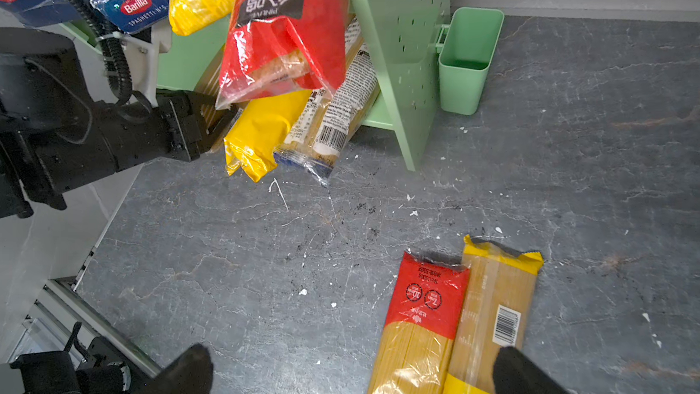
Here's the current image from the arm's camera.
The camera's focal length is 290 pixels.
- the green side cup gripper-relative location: Right by 0.16 m, up by 0.07 m, forward by 0.41 m
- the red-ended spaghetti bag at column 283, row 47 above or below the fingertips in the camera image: Above
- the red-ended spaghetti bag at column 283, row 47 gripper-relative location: Left by 0.04 m, up by 0.08 m, forward by 0.12 m
